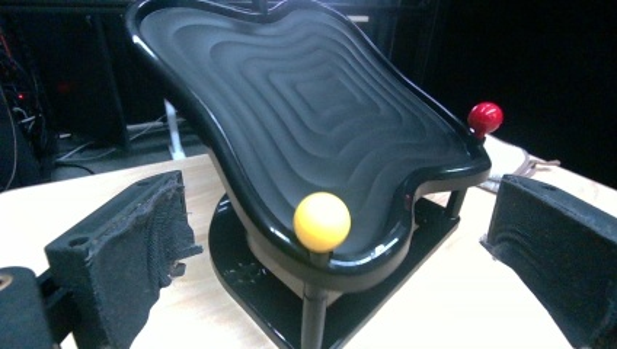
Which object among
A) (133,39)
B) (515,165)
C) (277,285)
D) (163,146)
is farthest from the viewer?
(163,146)

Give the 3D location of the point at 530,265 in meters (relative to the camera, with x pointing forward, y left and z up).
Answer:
(0.077, -0.055, -0.022)

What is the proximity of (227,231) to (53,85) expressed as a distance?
170.3cm

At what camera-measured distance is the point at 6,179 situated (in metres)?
1.120

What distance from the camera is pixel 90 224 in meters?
0.062

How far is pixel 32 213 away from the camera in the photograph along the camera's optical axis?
1.213 ft

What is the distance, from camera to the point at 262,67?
289mm

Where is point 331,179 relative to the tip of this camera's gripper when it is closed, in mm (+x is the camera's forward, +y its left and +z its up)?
(126, -7, 4)

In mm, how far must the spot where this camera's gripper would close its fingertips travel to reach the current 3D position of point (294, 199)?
104

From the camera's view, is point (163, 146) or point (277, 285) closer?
point (277, 285)

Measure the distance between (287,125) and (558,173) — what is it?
0.515 metres

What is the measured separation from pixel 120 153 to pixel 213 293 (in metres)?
1.722

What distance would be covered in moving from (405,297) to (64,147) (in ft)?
6.712

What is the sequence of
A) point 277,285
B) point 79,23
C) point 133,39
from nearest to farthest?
point 133,39, point 277,285, point 79,23

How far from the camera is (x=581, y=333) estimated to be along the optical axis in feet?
0.215

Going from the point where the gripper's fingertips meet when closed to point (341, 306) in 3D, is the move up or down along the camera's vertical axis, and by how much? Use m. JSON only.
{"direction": "down", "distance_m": 0.105}

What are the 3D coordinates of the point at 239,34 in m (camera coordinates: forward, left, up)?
(0.303, 0.067, 0.136)

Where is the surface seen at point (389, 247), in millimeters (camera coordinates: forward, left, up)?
(191, -49, -44)

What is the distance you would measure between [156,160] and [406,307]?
1666mm

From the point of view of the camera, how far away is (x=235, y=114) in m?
0.239

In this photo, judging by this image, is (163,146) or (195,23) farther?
(163,146)

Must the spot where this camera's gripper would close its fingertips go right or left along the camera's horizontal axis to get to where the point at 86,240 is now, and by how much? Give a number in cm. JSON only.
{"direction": "left", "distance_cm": 5.1}

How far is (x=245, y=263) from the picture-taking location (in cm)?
30.5

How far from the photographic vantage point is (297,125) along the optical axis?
0.263m

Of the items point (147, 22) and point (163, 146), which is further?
point (163, 146)

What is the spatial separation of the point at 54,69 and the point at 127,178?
145.1cm

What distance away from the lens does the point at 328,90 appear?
310 millimetres
